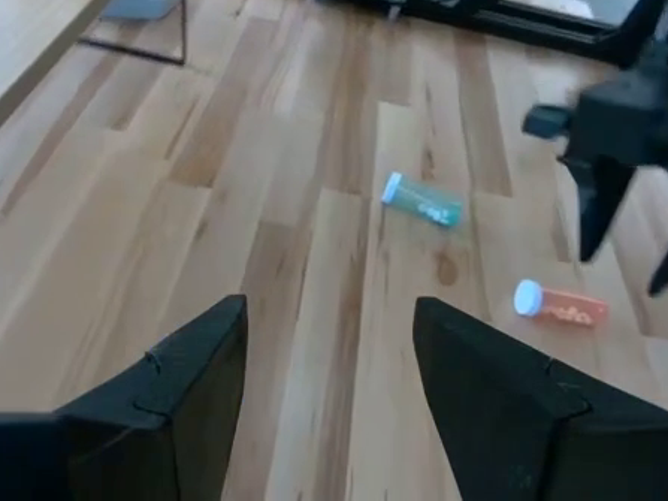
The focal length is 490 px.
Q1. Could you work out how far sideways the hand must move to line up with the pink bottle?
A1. 19.5 cm to the right

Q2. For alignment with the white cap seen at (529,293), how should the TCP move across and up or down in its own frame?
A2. 16.3 cm to the right; 10.8 cm down

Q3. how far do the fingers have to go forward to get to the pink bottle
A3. 23.0 cm

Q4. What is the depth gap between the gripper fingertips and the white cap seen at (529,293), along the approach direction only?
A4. 22.7 cm

